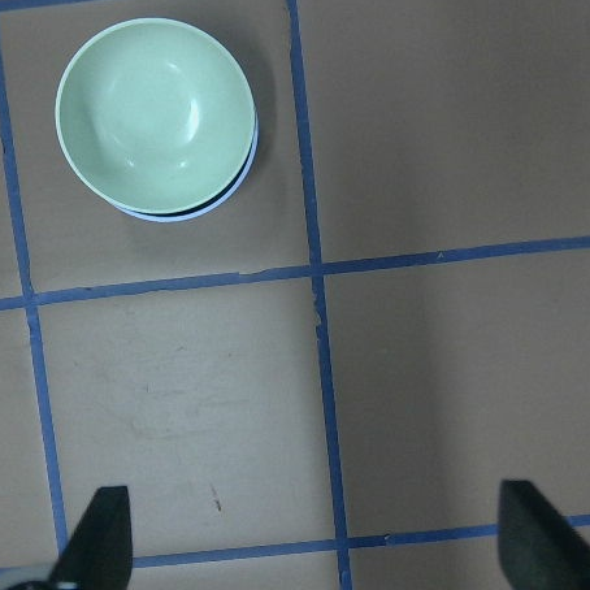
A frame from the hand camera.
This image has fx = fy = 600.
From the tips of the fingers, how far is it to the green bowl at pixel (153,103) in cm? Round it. 38
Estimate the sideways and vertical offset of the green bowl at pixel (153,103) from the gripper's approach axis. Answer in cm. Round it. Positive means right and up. (-10, 16)
